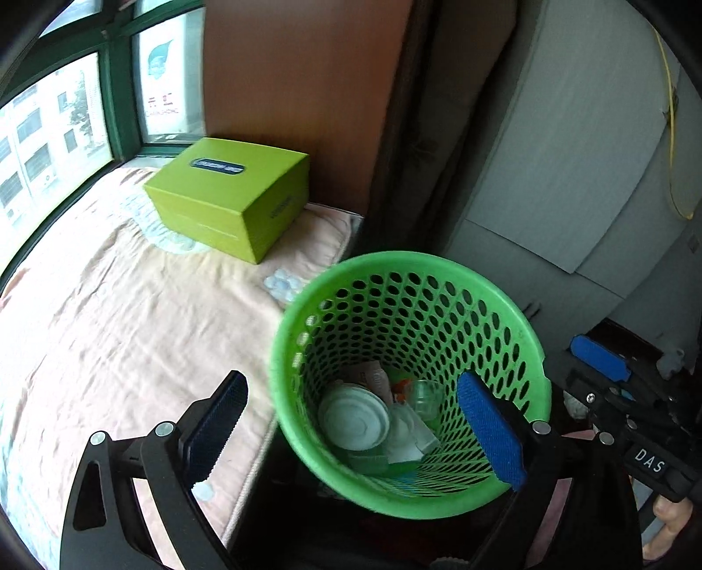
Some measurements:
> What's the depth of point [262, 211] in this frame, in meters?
About 0.284 m.
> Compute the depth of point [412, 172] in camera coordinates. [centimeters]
63.3 cm.
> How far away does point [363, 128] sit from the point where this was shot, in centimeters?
Somewhere near 30.0 cm.
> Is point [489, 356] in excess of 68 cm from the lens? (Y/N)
N
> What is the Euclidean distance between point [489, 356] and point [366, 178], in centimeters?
Roughly 29.5 cm in a straight line.
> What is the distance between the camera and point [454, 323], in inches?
13.4 in.
